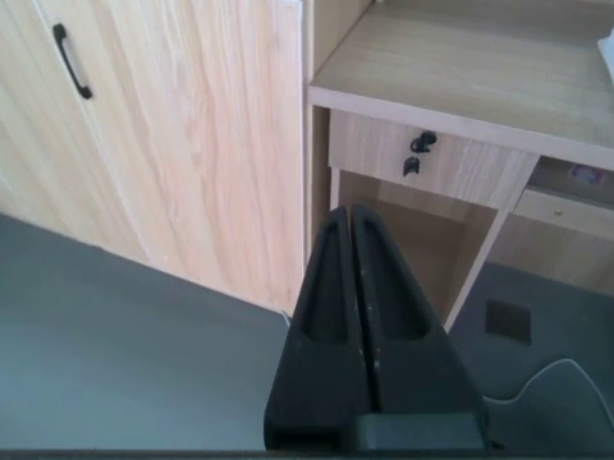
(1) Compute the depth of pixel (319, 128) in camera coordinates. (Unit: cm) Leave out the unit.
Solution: 68.0
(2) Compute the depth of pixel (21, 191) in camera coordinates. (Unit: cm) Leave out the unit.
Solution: 110.3
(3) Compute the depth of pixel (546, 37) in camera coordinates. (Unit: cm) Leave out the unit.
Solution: 70.4
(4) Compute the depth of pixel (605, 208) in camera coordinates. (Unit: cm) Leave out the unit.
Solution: 59.6
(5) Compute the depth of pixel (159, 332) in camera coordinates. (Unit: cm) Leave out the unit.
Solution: 110.0
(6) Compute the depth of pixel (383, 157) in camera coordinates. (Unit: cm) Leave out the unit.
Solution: 65.9
